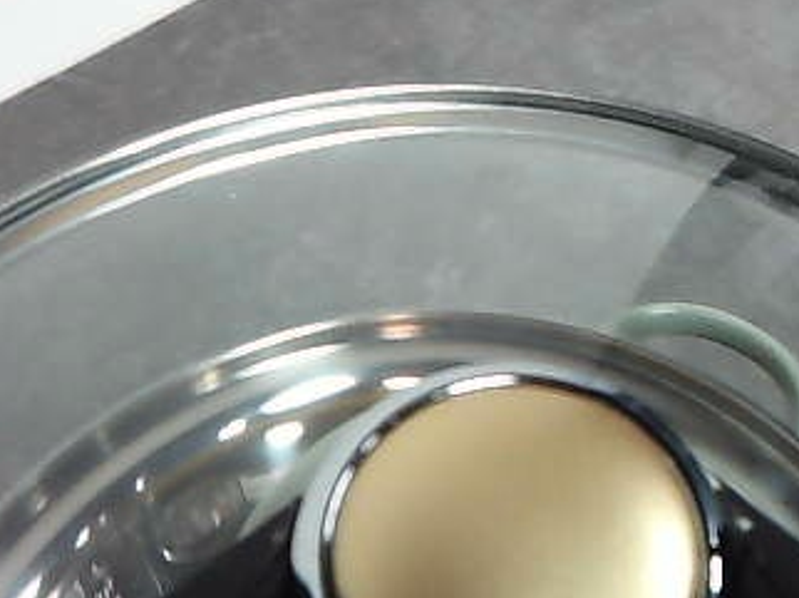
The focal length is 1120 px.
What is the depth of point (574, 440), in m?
0.11
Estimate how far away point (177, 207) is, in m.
0.20
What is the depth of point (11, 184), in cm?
57.7
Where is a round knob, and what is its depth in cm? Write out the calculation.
Location: (519, 552)
Opposite edges: (331, 563), (708, 563)
Apparent size = 708 - 331 = 377 px
Actual size ≈ 3.5 cm
Depth = focal length · actual size / apparent size = 1120 · 3.5 / 377 = 10.4 cm
